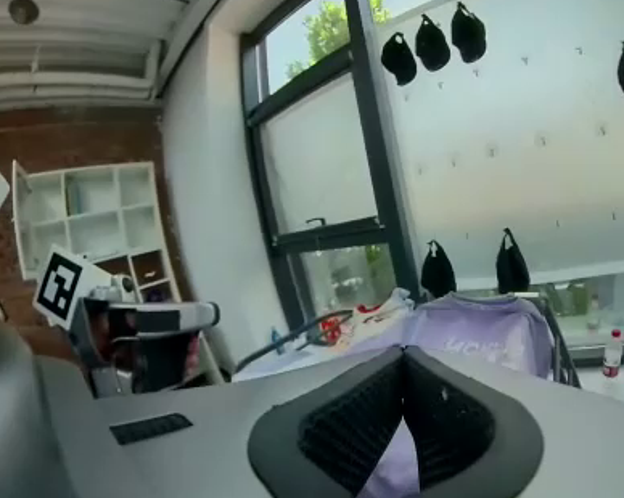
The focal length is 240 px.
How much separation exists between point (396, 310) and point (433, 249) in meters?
0.428

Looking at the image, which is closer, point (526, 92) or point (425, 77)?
point (526, 92)

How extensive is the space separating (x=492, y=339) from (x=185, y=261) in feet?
7.481

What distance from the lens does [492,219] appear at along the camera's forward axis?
2.347 feet

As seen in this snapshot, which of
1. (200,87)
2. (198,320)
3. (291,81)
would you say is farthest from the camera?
(200,87)

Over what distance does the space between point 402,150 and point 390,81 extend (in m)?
0.320

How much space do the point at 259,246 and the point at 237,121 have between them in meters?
0.807

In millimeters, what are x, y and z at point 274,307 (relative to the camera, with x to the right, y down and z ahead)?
(-256, 382, 1660)

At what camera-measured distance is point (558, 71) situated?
394 mm

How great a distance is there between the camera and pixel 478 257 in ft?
2.597

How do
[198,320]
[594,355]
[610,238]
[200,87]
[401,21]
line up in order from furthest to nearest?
[200,87] → [401,21] → [594,355] → [610,238] → [198,320]

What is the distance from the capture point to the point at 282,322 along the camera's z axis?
5.516ft

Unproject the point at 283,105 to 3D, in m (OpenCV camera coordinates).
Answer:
(-0.204, -0.801, 1.302)

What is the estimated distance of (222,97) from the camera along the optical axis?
4.714ft

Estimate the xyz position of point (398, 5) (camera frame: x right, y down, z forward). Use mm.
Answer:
(275, -1099, 747)

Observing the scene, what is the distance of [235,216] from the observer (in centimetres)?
152.7

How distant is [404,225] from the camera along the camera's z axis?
934 mm

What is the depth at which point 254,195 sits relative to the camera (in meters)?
1.600

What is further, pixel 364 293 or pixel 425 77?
pixel 364 293

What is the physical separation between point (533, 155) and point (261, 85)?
1.679 meters

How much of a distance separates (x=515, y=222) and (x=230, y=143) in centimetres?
159.7

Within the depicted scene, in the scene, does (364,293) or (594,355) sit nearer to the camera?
(594,355)

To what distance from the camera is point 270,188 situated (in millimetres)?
1572
